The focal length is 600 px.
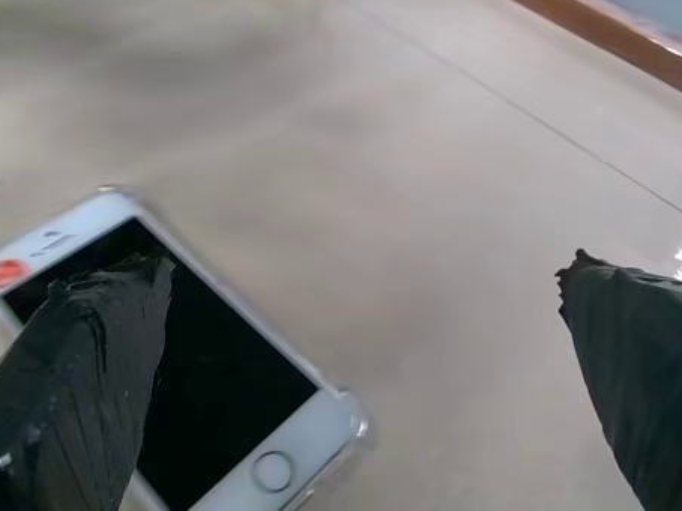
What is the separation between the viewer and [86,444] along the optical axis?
0.066m

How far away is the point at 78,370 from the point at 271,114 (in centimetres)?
17.7

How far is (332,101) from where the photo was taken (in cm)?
23.8

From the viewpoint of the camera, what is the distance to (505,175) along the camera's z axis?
22.5cm

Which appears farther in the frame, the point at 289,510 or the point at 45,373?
the point at 289,510

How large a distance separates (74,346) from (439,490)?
4.27 inches

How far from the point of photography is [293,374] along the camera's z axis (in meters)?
0.162

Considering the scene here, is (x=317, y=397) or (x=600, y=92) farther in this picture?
(x=600, y=92)

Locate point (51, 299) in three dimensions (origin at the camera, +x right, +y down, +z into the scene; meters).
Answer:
(-0.037, 0.006, 0.073)

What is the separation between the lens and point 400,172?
8.54 inches

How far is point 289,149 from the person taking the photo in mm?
216

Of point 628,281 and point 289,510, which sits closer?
point 628,281

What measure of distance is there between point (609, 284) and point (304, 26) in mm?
218

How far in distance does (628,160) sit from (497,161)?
0.055 m

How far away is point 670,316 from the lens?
0.077 m

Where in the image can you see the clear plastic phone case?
(358,439)

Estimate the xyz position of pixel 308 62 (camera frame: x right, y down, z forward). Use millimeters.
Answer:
(-14, -84, 253)

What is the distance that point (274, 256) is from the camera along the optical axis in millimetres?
184
